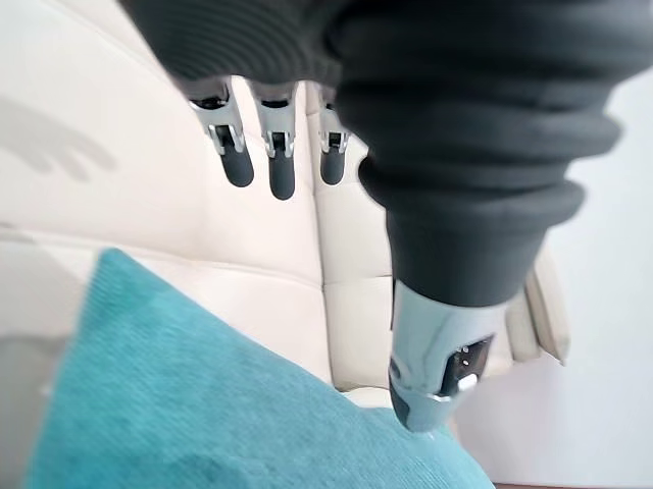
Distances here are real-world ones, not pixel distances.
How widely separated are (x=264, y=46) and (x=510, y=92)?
0.048 m

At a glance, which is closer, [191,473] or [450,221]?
[450,221]

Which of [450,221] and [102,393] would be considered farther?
[102,393]

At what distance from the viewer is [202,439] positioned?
10.0cm

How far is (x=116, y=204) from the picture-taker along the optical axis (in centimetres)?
23.5

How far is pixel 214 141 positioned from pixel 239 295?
23.3cm

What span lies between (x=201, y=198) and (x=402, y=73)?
31.5 centimetres

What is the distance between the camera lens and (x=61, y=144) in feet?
0.683

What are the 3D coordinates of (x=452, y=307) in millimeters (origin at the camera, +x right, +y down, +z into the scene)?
(25, 12, 64)

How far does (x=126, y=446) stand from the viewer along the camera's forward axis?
9.3 centimetres

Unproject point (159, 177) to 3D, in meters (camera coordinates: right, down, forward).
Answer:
(-0.154, -0.065, 0.276)

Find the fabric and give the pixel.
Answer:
(203, 408)

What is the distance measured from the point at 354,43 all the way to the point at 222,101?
90 mm

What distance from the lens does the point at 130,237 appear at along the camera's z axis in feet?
0.788

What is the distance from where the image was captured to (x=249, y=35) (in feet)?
0.205

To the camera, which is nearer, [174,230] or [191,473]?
[191,473]

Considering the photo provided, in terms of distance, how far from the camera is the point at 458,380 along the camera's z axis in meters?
0.080

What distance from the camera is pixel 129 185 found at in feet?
0.812
